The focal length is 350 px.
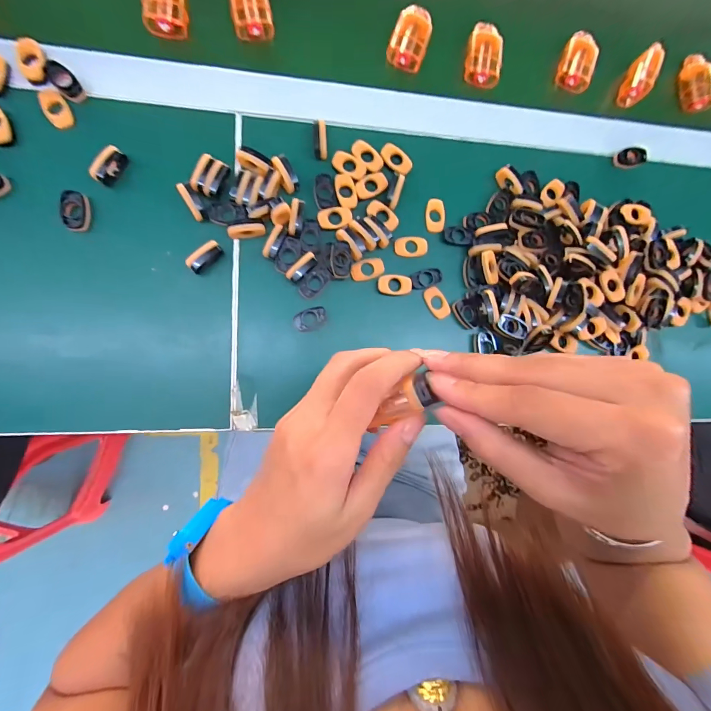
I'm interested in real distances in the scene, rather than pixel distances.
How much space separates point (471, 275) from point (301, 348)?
7.39 inches

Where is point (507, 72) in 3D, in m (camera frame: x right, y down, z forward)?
(0.478, -0.890, 1.106)

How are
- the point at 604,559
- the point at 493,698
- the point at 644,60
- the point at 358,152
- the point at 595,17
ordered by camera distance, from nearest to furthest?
the point at 493,698, the point at 604,559, the point at 358,152, the point at 644,60, the point at 595,17

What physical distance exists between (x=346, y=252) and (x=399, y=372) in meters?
0.20

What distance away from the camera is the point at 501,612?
19.0cm

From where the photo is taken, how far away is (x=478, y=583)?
20.5 centimetres

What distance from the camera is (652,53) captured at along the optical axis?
38.0cm

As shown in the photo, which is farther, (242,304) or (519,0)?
(519,0)

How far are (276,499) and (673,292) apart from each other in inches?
17.39

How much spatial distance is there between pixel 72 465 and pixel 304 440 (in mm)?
1149

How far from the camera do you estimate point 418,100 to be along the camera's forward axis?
45.4 centimetres

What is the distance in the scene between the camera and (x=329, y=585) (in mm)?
197

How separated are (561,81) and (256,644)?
57.0 centimetres

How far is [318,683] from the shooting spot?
0.520ft

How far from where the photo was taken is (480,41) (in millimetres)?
367

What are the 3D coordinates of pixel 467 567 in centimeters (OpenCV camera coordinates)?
(6.8, 12.9, 21.4)

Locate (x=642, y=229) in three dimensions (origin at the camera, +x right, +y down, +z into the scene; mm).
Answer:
(311, -137, 381)

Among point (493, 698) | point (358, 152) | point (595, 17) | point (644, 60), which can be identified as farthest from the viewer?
point (595, 17)

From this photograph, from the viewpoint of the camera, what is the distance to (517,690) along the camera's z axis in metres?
0.16

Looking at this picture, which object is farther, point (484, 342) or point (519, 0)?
point (519, 0)

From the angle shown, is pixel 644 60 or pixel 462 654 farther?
pixel 644 60

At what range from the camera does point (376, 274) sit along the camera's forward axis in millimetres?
345

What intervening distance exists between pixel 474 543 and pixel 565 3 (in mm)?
1542
